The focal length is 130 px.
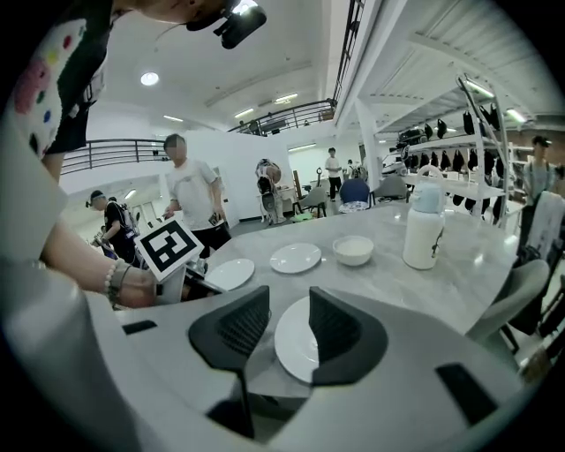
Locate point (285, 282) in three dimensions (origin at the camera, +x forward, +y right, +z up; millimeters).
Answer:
(304, -4, -148)

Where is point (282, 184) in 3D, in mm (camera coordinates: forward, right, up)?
(3489, -117, 978)

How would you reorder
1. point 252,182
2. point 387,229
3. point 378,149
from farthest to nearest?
1. point 252,182
2. point 378,149
3. point 387,229

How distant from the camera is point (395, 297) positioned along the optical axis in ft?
0.608

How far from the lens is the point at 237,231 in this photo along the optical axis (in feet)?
10.596

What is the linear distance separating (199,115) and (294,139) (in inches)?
197.10

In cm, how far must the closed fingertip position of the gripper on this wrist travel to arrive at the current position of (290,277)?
23.1

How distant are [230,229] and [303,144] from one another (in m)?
4.302

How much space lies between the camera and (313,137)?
4.316 meters

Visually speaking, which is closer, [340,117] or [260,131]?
[340,117]

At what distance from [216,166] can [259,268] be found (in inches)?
161.56

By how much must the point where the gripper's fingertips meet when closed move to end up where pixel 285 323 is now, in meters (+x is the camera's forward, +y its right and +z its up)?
(0.086, 0.004, -0.119)

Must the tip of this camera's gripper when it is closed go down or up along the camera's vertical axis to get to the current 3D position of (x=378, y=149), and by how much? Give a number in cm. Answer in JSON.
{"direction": "up", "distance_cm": 136.9}

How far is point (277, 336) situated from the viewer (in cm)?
17.1

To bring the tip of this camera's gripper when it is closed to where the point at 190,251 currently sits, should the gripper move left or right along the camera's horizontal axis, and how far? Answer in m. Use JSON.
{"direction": "left", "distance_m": 0.109}

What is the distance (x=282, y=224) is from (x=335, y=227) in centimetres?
248.5

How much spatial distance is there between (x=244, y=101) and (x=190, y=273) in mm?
8684

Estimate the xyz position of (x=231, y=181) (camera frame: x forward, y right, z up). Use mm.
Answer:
(3632, -1619, 1169)

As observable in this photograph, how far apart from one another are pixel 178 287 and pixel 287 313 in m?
0.180

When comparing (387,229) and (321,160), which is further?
(321,160)

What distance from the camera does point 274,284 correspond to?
12.02 inches

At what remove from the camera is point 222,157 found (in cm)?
344.6

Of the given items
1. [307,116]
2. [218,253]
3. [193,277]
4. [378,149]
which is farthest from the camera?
[307,116]

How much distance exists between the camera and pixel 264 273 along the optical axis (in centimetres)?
35.8

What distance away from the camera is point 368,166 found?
222.5 cm

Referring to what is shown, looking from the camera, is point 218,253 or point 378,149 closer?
point 218,253

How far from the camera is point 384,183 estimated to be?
1556mm
